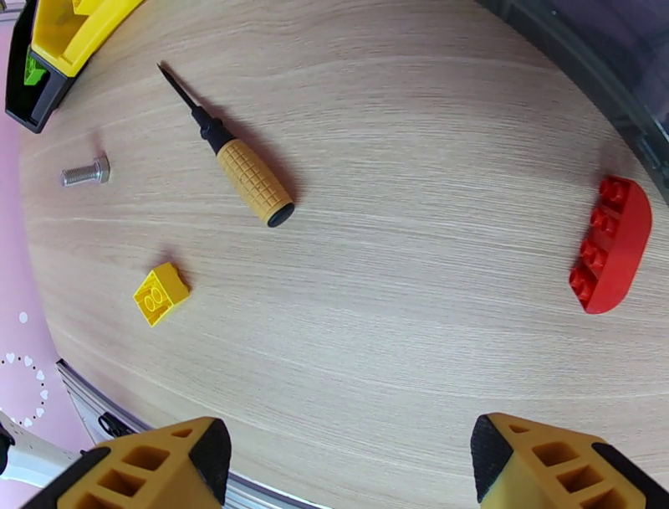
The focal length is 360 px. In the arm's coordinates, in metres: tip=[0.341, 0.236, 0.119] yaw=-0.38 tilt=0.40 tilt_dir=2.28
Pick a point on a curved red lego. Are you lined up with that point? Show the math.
Curved red lego: pixel (615, 245)
Spot straight below the gripper: (421, 297)
Offset right in the picture ≈ 0.093 m
Offset up in the picture ≈ 0.046 m
Picture right, in the arm's axes = (cos(yaw), sin(yaw)) = (cos(-0.38), sin(-0.38)) = (0.929, -0.371)
Picture up, in the arm's axes = (-sin(yaw), cos(yaw)) = (0.371, 0.929)
Move = offset right × picture right + offset up × picture up = 0.093 × (0.929, -0.371) + 0.046 × (0.371, 0.929) = (0.103, 0.008) m
New position = tip + move = (0.341, 0.236) + (0.103, 0.008) = (0.444, 0.244) m
Length of the move = √(0.103² + 0.008²) = 0.103 m
Lined up (within 0.02 m)? 0.103 ≥ 0.02, so no
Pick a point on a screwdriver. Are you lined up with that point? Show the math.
Screwdriver: pixel (243, 172)
Spot straight below the gripper: (421, 297)
Offset right in the picture ≈ -0.094 m
Offset up in the picture ≈ 0.068 m
Picture right, in the arm's axes = (cos(yaw), sin(yaw)) = (cos(-0.38), sin(-0.38)) = (0.929, -0.371)
Picture up, in the arm's axes = (-sin(yaw), cos(yaw)) = (0.371, 0.929)
Move = offset right × picture right + offset up × picture up = -0.094 × (0.929, -0.371) + 0.068 × (0.371, 0.929) = (-0.062, 0.098) m
New position = tip + move = (0.341, 0.236) + (-0.062, 0.098) = (0.279, 0.334) m
Length of the move = √((-0.062)² + 0.098²) = 0.116 m
Lined up (within 0.02 m)? 0.116 ≥ 0.02, so no
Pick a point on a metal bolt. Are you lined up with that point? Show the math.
Metal bolt: pixel (84, 172)
Spot straight below the gripper: (421, 297)
Offset right in the picture ≈ -0.274 m
Offset up in the picture ≈ 0.083 m
Picture right, in the arm's axes = (cos(yaw), sin(yaw)) = (cos(-0.38), sin(-0.38)) = (0.929, -0.371)
Picture up, in the arm's axes = (-sin(yaw), cos(yaw)) = (0.371, 0.929)
Move = offset right × picture right + offset up × picture up = -0.274 × (0.929, -0.371) + 0.083 × (0.371, 0.929) = (-0.224, 0.179) m
New position = tip + move = (0.341, 0.236) + (-0.224, 0.179) = (0.117, 0.415) m
Length of the move = √((-0.224)² + 0.179²) = 0.287 m
Lined up (within 0.02 m)? 0.287 ≥ 0.02, so no
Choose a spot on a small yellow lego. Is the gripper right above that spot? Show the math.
Small yellow lego: pixel (160, 293)
Spot straight below the gripper: (421, 297)
Offset right in the picture ≈ -0.189 m
Offset up in the picture ≈ -0.018 m
Picture right, in the arm's axes = (cos(yaw), sin(yaw)) = (cos(-0.38), sin(-0.38)) = (0.929, -0.371)
Picture up, in the arm's axes = (-sin(yaw), cos(yaw)) = (0.371, 0.929)
Move = offset right × picture right + offset up × picture up = -0.189 × (0.929, -0.371) + (-0.018) × (0.371, 0.929) = (-0.182, 0.053) m
New position = tip + move = (0.341, 0.236) + (-0.182, 0.053) = (0.159, 0.289) m
Length of the move = √((-0.182)² + 0.053²) = 0.190 m
Lined up (within 0.02 m)? 0.190 ≥ 0.02, so no
